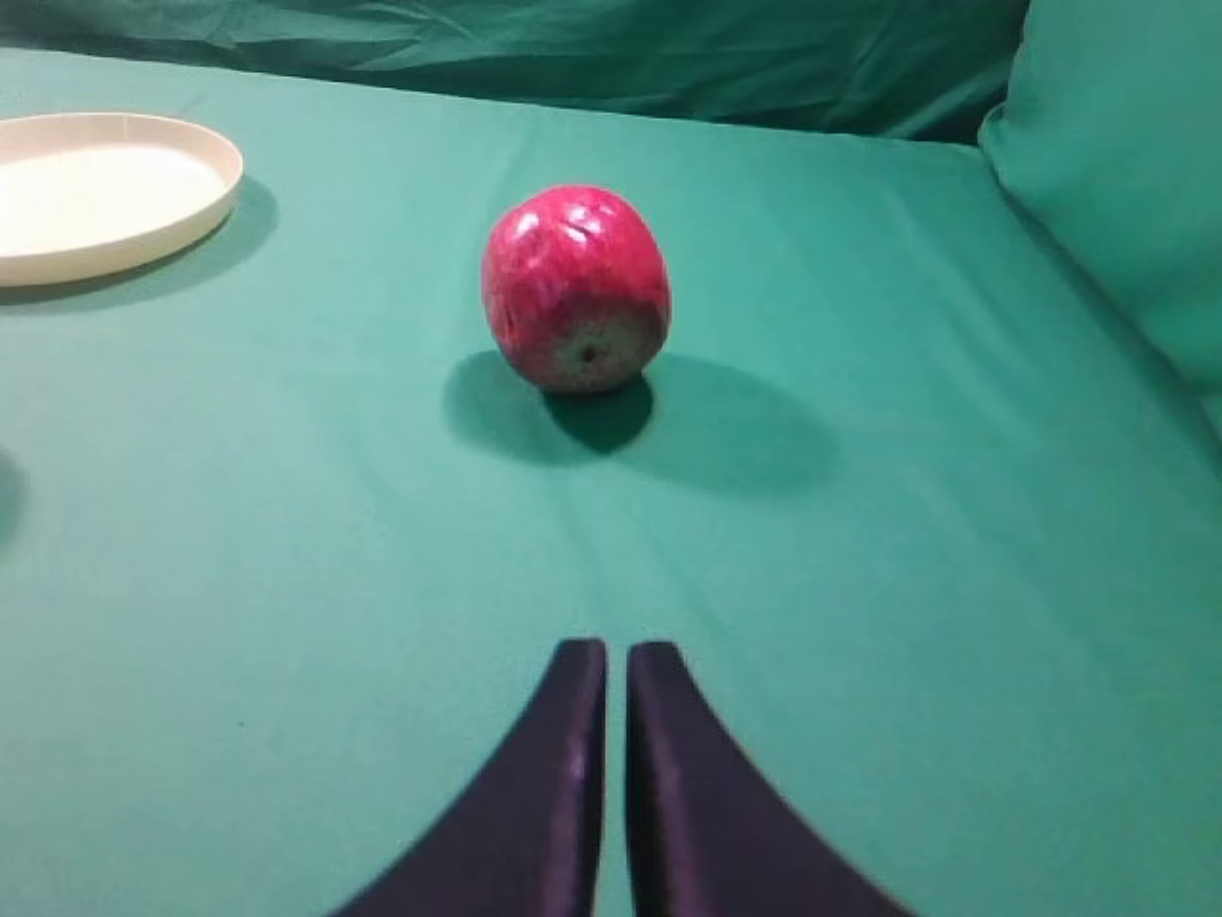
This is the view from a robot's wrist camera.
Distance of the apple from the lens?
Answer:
approximately 35.5 centimetres
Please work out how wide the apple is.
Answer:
approximately 7.5 centimetres
